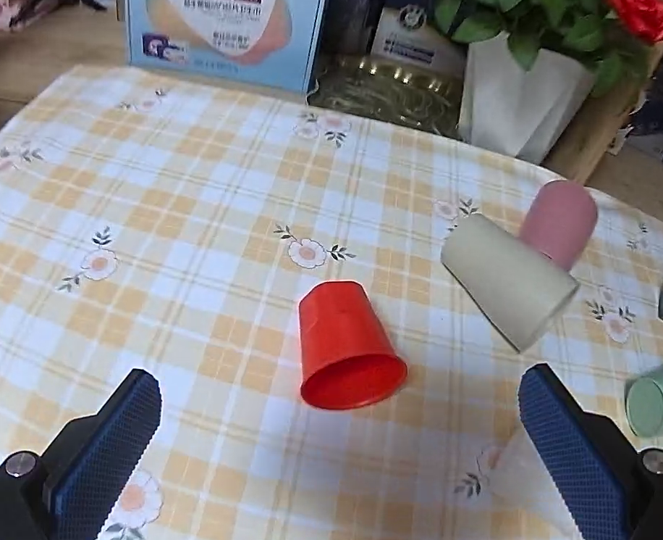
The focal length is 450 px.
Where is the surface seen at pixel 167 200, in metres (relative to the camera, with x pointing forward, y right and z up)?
(0.364, -0.142, 0.059)

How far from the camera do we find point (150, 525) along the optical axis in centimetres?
21.1

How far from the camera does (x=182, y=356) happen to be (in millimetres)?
283

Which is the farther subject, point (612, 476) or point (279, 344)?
point (279, 344)

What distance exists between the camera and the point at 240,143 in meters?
0.428

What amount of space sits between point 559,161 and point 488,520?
44.5cm

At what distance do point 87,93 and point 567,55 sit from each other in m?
0.532

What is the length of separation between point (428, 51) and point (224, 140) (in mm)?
409

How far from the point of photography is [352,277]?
35.2 cm

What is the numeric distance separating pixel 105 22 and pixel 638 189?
0.960 m

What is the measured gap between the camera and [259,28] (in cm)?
49.1

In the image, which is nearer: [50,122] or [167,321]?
[167,321]

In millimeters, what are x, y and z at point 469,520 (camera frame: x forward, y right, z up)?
(247, 88, -164)

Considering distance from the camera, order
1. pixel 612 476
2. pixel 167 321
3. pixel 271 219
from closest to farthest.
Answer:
pixel 612 476, pixel 167 321, pixel 271 219

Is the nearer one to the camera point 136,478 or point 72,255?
point 136,478

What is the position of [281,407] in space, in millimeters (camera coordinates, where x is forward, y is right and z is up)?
(276, -32, -89)

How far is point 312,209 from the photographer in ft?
1.280

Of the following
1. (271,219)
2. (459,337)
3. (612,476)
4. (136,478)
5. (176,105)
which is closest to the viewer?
(612,476)

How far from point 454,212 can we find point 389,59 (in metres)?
0.373

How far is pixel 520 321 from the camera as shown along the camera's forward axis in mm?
302

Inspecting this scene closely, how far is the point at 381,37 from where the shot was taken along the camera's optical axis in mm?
642

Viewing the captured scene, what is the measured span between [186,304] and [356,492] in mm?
173

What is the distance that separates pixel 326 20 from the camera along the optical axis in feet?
1.921
